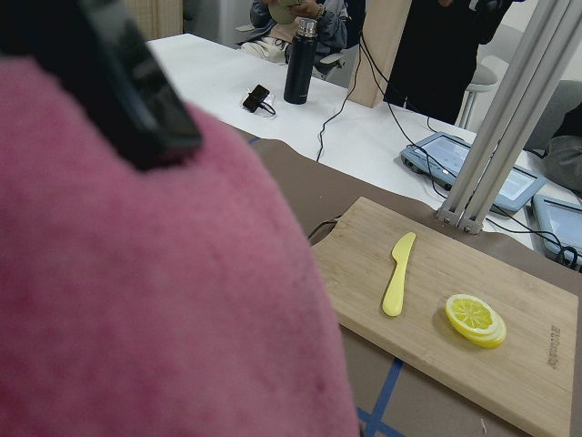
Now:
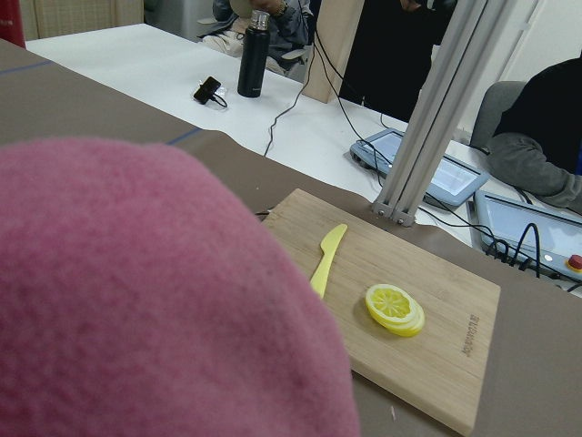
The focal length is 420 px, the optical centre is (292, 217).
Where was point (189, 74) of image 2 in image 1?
[237, 82]
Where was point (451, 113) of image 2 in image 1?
[526, 119]
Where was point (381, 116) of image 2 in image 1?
[427, 120]
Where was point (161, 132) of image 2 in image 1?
hidden
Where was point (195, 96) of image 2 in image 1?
[244, 104]
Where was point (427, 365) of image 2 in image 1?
[514, 378]
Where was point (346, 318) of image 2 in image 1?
[427, 328]
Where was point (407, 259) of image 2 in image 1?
[480, 267]
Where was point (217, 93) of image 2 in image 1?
[266, 101]
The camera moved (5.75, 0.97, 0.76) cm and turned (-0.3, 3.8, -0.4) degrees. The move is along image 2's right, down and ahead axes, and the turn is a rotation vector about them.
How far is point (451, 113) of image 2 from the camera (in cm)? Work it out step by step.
Match in image 1: (526, 119)
Lens distortion: small
Without the rotation = (526, 119) rotated by (0.3, -3.8, 0.4) degrees = (492, 122)
Disparity in x = 492 - 451 = 41 px
Pixels from centre = 492 - 292 = 200 px
Depth = (focal length * move right - pixels from centre * move ahead) / disparity = (420 * 5.75 - 200 * 0.76) / 41 = (2415 - 152) / 41 = 2263 / 41 = 55.2 cm
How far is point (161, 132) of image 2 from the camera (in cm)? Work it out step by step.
Match in image 1: hidden, so can't triangulate
Depth: about 75.5 cm
